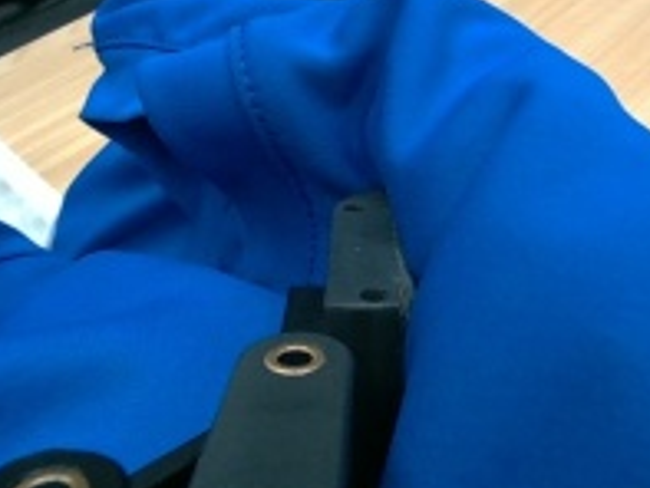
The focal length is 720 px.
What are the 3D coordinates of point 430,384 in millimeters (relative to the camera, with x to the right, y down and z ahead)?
(11, 14, 73)

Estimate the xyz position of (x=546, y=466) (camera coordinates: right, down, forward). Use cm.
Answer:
(2.0, 2.0, 6.4)

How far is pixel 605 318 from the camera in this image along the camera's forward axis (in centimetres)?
6.5

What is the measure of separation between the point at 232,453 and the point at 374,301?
0.101 feet

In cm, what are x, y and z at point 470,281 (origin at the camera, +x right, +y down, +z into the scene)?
(1.5, 0.4, 7.5)

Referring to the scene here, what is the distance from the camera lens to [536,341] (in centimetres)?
6.7

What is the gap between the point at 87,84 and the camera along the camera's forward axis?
423mm

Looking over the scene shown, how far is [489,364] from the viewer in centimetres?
6.9

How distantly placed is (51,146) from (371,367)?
1.103 feet

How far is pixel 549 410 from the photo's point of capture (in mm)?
65

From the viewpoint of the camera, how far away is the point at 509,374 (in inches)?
2.67

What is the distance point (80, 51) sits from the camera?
45.5cm

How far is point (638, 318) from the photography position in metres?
0.064

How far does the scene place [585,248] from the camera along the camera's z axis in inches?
2.74
